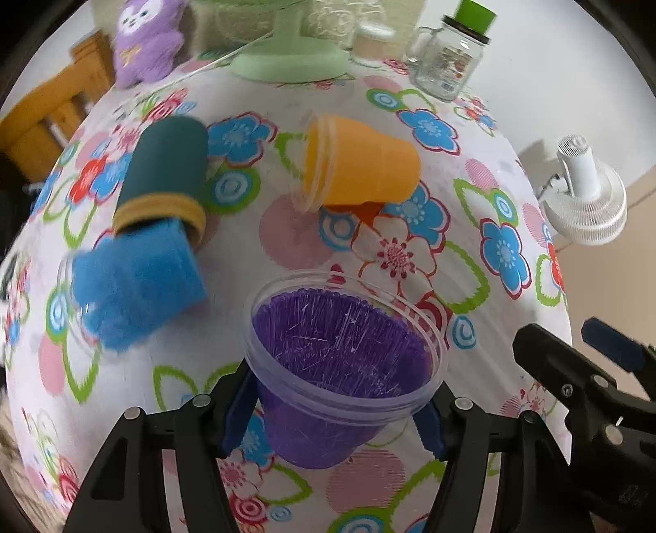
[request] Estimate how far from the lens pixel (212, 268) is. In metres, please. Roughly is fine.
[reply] 0.16 m
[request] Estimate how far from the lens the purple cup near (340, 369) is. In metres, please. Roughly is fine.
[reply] 0.12 m
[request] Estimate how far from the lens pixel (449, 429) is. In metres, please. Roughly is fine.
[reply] 0.07 m
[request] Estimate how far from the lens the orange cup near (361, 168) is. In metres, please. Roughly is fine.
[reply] 0.14 m
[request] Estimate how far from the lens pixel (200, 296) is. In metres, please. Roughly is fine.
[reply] 0.13 m
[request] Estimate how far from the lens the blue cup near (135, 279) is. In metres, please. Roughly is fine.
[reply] 0.10 m
